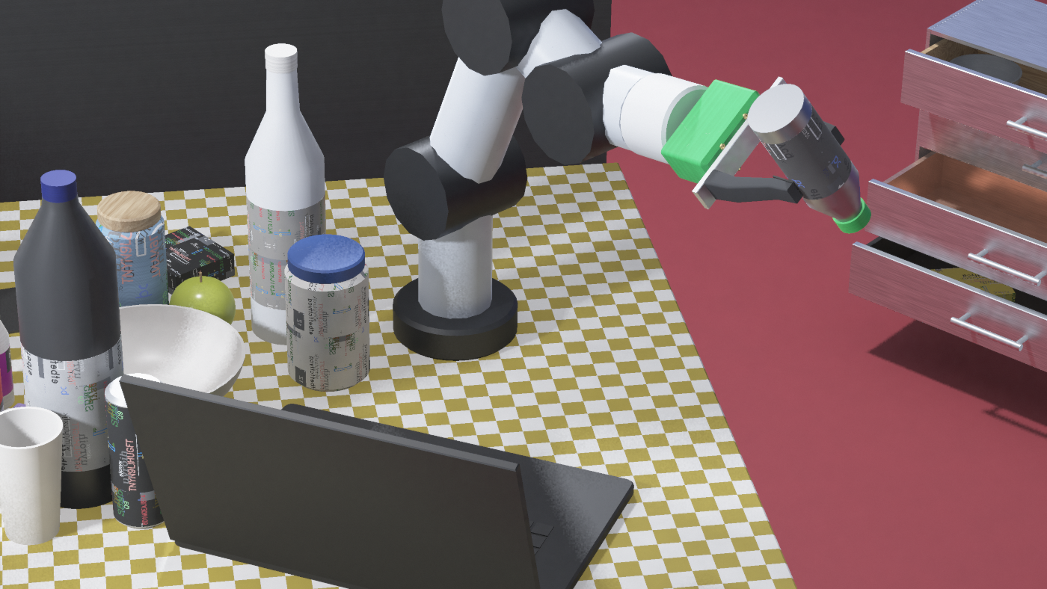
depth reading for the bottle located at (809, 155) - 228 cm
viewer distance to the jar located at (327, 312) - 264 cm
the cup located at (31, 474) depth value - 242 cm
point (426, 316) depth (from camera) - 274 cm
camera distance difference point (929, 495) vs point (75, 415) - 165 cm
point (385, 491) depth estimate - 228 cm
